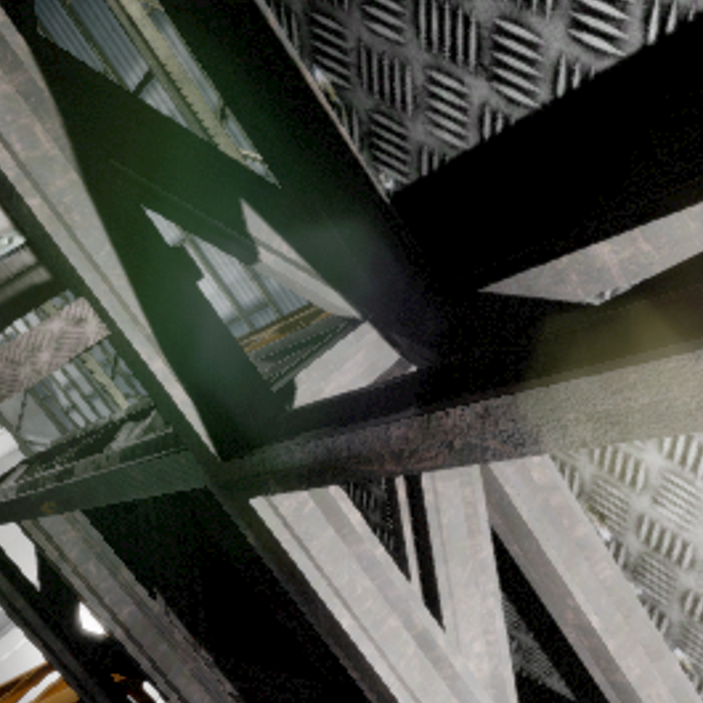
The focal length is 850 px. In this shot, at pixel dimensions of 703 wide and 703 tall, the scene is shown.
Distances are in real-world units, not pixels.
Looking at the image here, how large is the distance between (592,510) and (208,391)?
1182 mm

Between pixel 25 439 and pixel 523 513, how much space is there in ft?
72.9

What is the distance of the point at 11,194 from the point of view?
185 centimetres

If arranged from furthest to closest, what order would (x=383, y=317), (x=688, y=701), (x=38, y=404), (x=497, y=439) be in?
(x=38, y=404)
(x=688, y=701)
(x=383, y=317)
(x=497, y=439)

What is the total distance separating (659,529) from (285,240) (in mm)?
1281

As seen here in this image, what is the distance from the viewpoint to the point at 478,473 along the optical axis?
230cm

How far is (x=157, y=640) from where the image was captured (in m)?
3.84

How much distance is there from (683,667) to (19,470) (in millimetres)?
4129

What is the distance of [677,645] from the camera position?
249 cm

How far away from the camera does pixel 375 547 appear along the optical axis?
206cm

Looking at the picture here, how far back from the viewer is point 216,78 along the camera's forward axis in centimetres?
219

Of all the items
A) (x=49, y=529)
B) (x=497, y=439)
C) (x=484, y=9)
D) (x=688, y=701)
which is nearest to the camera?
(x=497, y=439)

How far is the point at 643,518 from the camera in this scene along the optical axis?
2.29 metres

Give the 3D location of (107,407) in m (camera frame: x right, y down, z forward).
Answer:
(-5.25, 1.27, 20.09)

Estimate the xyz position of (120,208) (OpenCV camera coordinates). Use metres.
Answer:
(-0.47, -0.30, 1.93)

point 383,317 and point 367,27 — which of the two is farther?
point 383,317

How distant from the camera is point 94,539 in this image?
3.76m

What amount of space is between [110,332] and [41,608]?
417 cm

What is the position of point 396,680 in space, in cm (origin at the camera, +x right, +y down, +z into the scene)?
(12, 79, 202)

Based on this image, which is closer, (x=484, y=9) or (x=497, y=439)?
(x=497, y=439)

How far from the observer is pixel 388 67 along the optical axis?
2049mm

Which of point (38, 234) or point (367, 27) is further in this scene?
point (367, 27)

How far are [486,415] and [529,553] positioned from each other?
1.36 m
